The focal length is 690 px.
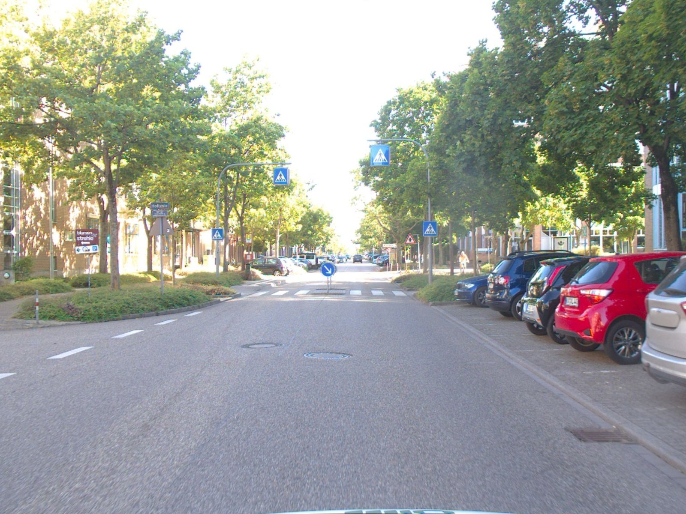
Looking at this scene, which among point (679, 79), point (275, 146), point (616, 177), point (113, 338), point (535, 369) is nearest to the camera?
point (535, 369)

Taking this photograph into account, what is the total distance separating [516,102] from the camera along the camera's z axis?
718 inches

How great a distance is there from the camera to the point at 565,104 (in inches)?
592

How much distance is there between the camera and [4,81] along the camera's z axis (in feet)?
62.7

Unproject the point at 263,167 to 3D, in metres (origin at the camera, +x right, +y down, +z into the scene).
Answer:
(-4.57, -4.92, 40.05)

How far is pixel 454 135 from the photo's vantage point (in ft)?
62.2

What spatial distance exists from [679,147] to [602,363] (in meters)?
17.1

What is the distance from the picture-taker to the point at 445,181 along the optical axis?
28025 millimetres

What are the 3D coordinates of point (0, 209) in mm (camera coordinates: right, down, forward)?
(-16372, -2179, 33582)

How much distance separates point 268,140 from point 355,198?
105 feet

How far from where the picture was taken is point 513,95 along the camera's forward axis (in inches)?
776

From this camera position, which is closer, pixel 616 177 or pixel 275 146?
pixel 616 177

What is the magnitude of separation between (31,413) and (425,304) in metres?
17.7

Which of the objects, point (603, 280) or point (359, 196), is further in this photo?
point (359, 196)

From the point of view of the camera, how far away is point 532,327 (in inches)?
528

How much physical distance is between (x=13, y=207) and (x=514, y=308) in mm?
27914

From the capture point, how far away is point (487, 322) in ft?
52.7

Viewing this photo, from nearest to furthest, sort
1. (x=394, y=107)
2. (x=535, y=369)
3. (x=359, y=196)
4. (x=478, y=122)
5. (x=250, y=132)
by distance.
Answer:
(x=535, y=369), (x=478, y=122), (x=250, y=132), (x=394, y=107), (x=359, y=196)

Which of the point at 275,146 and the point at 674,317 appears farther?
the point at 275,146

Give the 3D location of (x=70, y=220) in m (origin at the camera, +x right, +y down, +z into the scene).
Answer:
(-16.65, -2.15, 42.87)

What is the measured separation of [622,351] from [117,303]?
14.8 m

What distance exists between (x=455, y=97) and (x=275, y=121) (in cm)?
2533

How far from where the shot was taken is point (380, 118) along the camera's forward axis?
4498 centimetres
